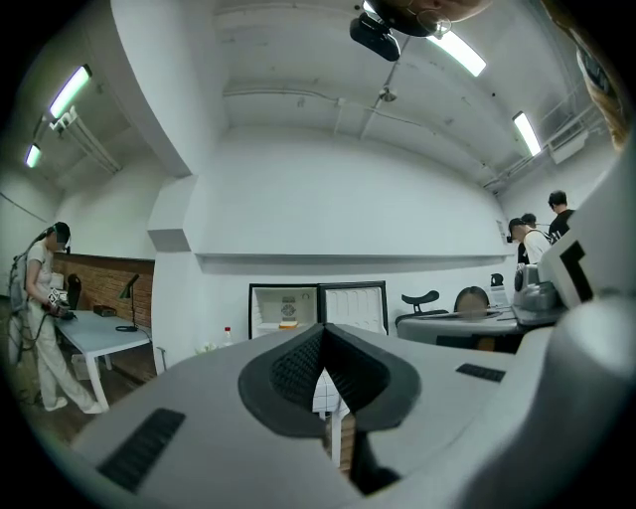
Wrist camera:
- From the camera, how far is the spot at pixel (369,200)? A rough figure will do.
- about 4 ft
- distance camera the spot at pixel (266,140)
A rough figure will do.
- about 4 ft
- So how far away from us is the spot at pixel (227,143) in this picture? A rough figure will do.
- about 4 ft
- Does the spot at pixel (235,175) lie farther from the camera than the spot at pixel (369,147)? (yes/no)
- no
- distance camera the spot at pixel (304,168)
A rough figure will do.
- about 4 ft
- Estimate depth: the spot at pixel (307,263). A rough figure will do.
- about 4 ft
